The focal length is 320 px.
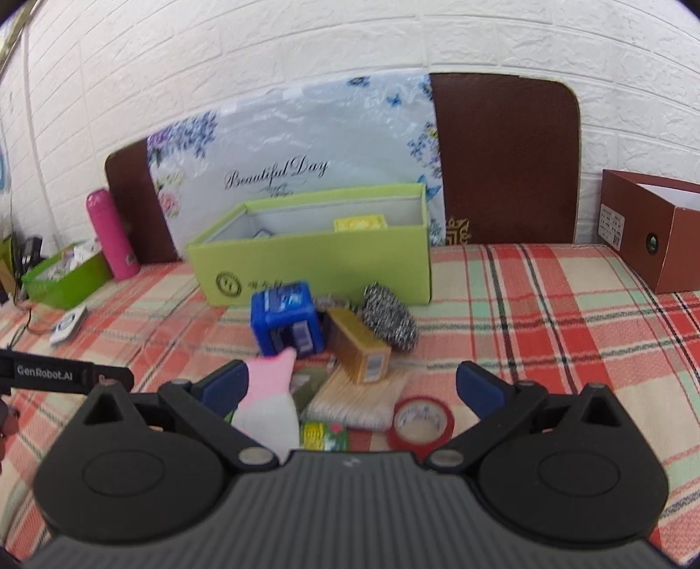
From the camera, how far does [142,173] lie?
19.92 inches

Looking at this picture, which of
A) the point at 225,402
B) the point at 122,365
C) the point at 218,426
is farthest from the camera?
the point at 122,365

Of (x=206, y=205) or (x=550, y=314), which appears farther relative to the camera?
(x=206, y=205)

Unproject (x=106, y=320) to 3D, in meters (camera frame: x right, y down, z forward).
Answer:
(-0.391, 0.060, 0.412)

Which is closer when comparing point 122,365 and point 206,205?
point 122,365

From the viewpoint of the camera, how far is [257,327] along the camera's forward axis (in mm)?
274

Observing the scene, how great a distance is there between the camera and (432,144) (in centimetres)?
39.9

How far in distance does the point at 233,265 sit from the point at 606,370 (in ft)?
1.313

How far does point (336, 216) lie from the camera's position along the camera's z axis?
1.539 ft

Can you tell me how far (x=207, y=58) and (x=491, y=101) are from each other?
0.443 metres

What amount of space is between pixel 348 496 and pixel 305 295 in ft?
0.824

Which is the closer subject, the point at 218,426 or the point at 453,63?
the point at 218,426

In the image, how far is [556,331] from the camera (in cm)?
26.8

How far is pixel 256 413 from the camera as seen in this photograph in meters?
0.192

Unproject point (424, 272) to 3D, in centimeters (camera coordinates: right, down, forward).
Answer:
(7.3, -1.1, 31.7)

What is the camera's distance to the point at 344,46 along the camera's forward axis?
0.370 metres

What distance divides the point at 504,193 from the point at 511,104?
0.127 m

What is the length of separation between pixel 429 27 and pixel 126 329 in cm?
60.1

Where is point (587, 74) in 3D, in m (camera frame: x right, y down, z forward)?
(0.348, -0.306, 0.305)

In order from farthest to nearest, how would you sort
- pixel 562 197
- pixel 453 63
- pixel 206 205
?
pixel 206 205 → pixel 562 197 → pixel 453 63

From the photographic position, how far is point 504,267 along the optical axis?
0.373 m

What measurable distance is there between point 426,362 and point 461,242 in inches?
9.70

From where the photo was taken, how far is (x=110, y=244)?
1.735 feet
